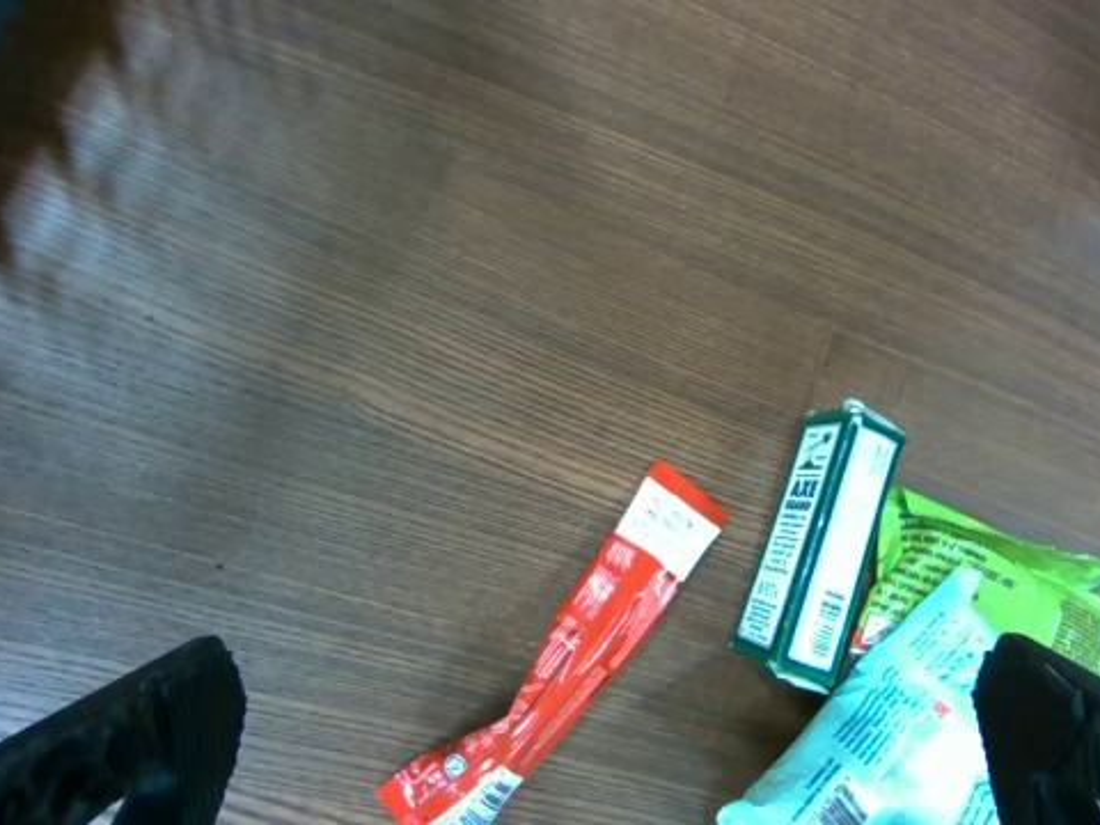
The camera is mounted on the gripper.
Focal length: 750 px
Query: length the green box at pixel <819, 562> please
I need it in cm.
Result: My estimate is 10 centimetres.
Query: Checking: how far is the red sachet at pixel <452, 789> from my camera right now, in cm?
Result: 24 centimetres from the camera.
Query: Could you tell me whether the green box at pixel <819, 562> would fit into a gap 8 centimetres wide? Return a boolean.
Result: true
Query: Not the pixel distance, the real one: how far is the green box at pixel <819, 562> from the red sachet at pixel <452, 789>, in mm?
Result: Looks like 141 millimetres.
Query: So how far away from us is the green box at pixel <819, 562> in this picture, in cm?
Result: Estimated at 25 centimetres.
